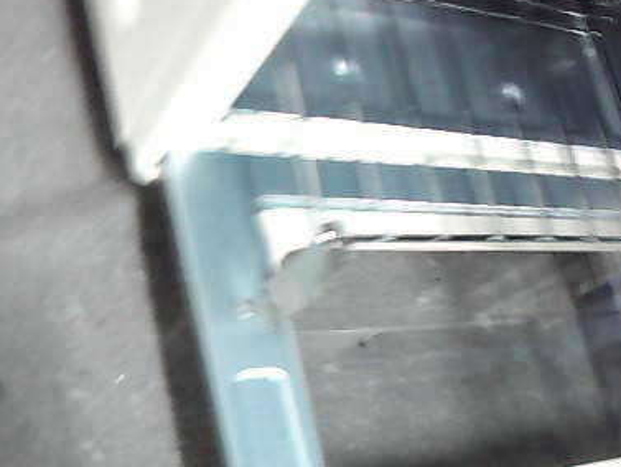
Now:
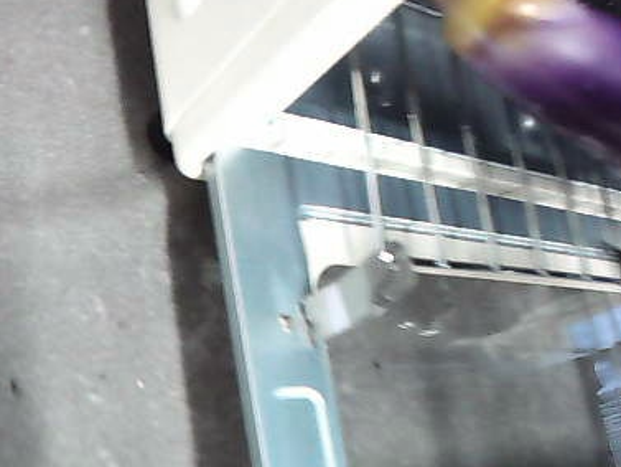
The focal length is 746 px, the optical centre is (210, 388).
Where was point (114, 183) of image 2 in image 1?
[86, 193]
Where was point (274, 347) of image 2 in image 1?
[235, 332]
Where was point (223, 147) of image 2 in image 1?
[175, 147]
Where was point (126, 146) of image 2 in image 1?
[95, 156]
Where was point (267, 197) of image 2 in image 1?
[222, 190]
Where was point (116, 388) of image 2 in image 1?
[96, 383]
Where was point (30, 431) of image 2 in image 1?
[14, 427]
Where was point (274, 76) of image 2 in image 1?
[203, 75]
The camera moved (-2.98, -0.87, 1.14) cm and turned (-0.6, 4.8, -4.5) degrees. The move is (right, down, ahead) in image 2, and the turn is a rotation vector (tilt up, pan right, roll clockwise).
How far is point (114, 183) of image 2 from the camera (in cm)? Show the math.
In image 1: (86, 193)
Lens distortion: small
Corrected for the turn = (86, 193) rotated by (0.6, -4.8, 4.5) degrees = (37, 169)
Parallax in x = 37 - 114 = -77 px
Pixels from centre = 37 - 210 = -173 px
Depth = (focal length × move right - pixels from centre × move ahead) / parallax = (746 × (-2.98) - (-173) × 1.14) / (-77) = (-2223.08 - (-197.22)) / (-77) = -2025.86 / (-77) = 26.3 cm
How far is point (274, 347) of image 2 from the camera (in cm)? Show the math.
In image 1: (235, 332)
Lens distortion: small
Corrected for the turn = (235, 332) rotated by (0.6, -4.8, 4.5) degrees = (177, 324)
Parallax in x = 177 - 274 = -97 px
Pixels from centre = 177 - 210 = -33 px
Depth = (focal length × move right - pixels from centre × move ahead) / parallax = (746 × (-2.98) - (-33) × 1.14) / (-97) = (-2223.08 - (-37.62)) / (-97) = -2185.46 / (-97) = 22.5 cm
